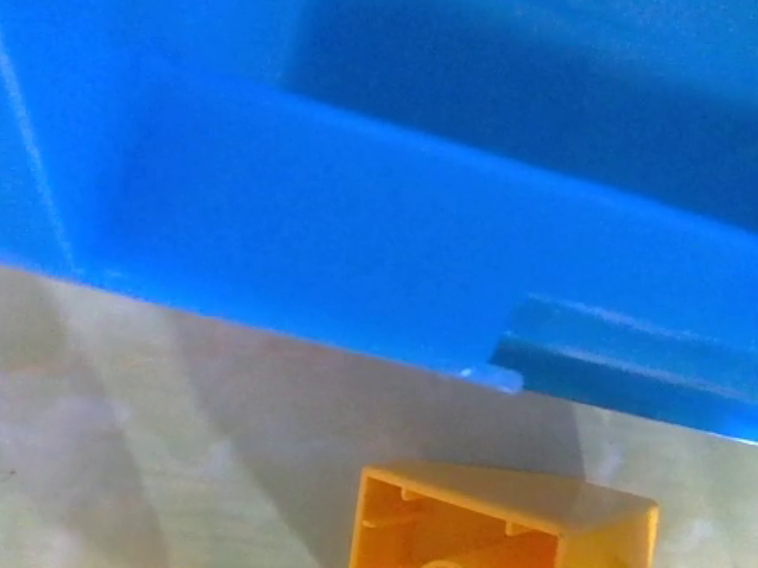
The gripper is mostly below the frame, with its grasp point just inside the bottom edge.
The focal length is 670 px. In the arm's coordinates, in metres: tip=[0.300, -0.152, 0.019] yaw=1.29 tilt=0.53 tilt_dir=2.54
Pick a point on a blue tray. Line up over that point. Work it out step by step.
Blue tray: pixel (384, 173)
Where the gripper would land: (423, 563)
Error right in the image ≈ -0.012 m
Error up in the image ≈ 0.041 m
Image right, in the arm's axes = (cos(yaw), sin(yaw)) = (cos(1.29), sin(1.29)) = (0.277, 0.961)
Image up, in the arm's axes = (-sin(yaw), cos(yaw)) = (-0.961, 0.277)
Move = error right * image right + error up * image up = -0.012 * (0.277, 0.961) + 0.041 * (-0.961, 0.277) = (-0.043, 0.000) m
New position = tip + move = (0.300, -0.152) + (-0.043, 0.000) = (0.257, -0.152) m
Length of the move = sqrt((-0.043)^2 + 0.000^2) = 0.043 m
Lined up to begin with (within 0.02 m)? 0.043 >= 0.02, so no
